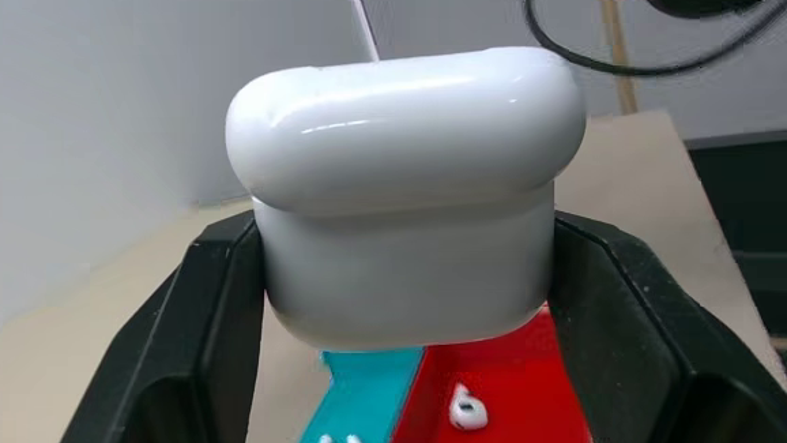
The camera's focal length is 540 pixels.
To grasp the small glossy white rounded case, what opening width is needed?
4.7 centimetres
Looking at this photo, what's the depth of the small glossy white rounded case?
7.4 centimetres
